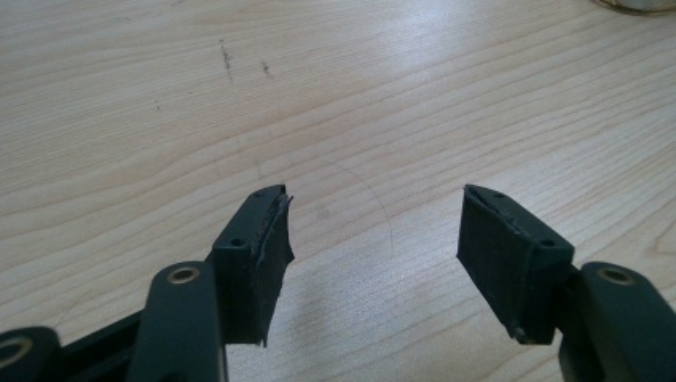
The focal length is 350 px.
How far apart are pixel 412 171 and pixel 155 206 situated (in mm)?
120

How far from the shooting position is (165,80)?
201mm

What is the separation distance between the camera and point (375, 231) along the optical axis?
0.148 m

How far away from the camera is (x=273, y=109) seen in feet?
0.609

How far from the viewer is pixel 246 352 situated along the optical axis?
0.126 metres

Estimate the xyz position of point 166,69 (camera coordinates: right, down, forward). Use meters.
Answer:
(-0.103, -0.073, 0.206)

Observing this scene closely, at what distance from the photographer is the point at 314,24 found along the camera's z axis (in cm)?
22.1

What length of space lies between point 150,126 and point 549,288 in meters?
0.191

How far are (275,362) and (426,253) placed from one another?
7.1 cm

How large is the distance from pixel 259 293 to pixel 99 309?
102 mm

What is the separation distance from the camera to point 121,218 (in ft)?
0.514

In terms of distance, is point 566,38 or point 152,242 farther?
point 566,38

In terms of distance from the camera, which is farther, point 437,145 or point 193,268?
point 437,145

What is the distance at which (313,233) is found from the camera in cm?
14.9

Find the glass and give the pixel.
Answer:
(636, 5)

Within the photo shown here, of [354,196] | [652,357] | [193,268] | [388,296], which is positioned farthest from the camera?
[354,196]

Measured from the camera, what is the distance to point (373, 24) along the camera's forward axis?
0.716 ft

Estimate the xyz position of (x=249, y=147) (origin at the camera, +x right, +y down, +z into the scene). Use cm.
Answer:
(-4.5, -2.2, 17.4)
